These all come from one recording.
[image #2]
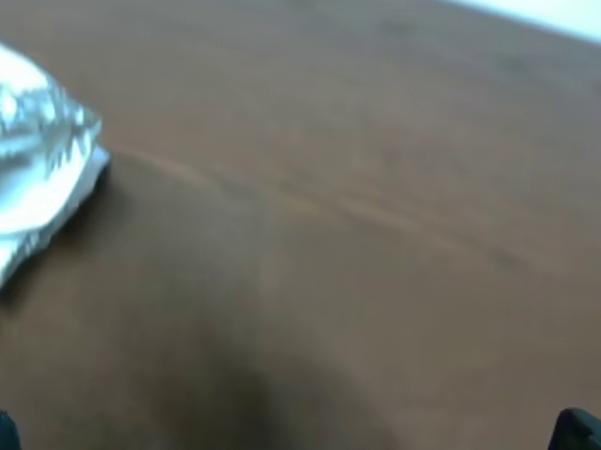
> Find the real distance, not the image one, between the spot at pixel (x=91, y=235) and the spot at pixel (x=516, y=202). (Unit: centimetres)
26.0 cm
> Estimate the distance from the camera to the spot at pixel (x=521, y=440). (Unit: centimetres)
24.9 cm
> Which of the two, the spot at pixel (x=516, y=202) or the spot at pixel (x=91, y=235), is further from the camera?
the spot at pixel (x=516, y=202)
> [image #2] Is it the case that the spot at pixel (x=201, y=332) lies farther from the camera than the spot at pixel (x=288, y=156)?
no
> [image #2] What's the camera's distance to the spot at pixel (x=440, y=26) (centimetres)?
51.4 cm
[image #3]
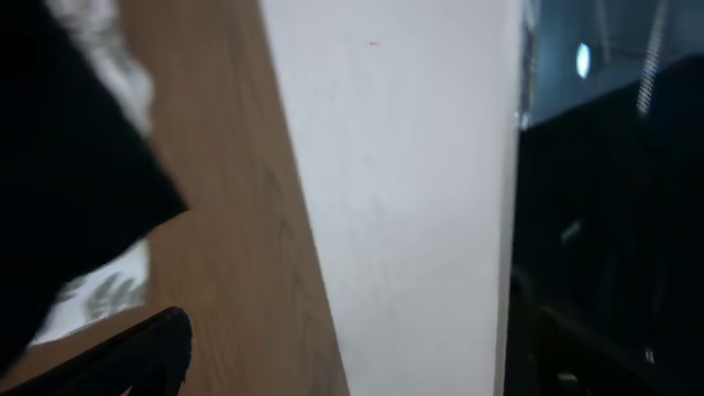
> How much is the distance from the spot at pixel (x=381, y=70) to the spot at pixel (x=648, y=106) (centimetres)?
38.8 cm
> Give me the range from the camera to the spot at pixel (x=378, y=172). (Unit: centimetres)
62.7 cm
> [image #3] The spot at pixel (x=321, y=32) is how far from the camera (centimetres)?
53.9 cm
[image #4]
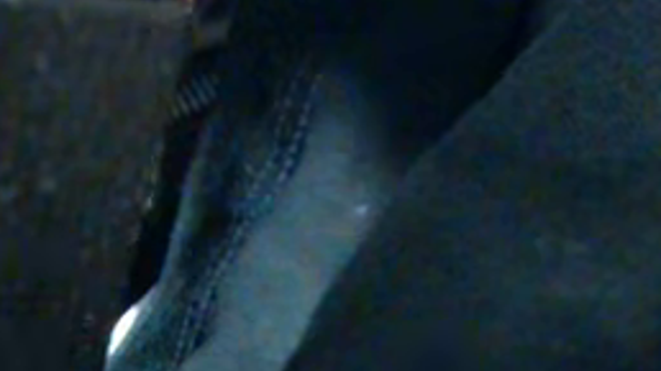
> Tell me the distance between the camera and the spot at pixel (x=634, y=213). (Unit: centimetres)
9.1 cm
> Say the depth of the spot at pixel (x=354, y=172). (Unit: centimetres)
12.8 cm
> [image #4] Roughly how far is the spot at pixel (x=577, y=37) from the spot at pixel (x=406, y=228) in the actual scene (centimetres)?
3.0 cm
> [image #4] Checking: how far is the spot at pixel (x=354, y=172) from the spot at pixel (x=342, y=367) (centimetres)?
4.3 cm
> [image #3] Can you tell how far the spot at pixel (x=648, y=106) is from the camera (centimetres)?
50.6 cm
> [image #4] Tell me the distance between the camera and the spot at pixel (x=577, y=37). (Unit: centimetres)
9.6 cm
